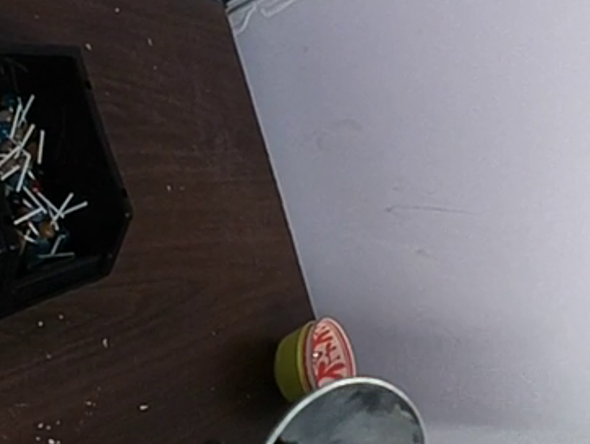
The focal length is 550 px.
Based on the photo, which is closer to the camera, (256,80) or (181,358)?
(181,358)

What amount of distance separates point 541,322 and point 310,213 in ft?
1.27

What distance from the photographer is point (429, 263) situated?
0.78 metres

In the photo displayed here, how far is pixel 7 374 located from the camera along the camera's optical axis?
13.50 inches

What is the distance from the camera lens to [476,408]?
0.75 meters

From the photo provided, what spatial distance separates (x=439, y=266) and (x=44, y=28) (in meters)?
0.59

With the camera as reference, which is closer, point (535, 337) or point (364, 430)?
point (364, 430)

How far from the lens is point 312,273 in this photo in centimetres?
86.0

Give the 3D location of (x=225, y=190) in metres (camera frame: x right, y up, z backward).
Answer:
(-0.085, 0.039, -0.671)

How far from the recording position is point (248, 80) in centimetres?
89.1

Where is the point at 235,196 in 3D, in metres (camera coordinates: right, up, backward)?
(-0.075, 0.032, -0.686)

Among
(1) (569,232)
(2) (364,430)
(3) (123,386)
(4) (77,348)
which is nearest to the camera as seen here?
(2) (364,430)

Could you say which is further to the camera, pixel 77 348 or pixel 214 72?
pixel 214 72

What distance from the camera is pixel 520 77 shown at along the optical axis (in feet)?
2.29

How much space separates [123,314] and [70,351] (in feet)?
0.23

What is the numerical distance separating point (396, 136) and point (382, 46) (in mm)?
137

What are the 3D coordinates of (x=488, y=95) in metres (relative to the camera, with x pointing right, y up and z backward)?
(0.272, 0.172, -0.721)

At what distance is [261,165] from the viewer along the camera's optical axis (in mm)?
772

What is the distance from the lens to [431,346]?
780mm

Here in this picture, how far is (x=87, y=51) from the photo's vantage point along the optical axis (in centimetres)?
51.1

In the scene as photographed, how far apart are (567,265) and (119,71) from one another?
0.62 m

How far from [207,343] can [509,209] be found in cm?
44.2

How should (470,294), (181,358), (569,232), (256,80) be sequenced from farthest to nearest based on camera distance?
(256,80)
(470,294)
(569,232)
(181,358)
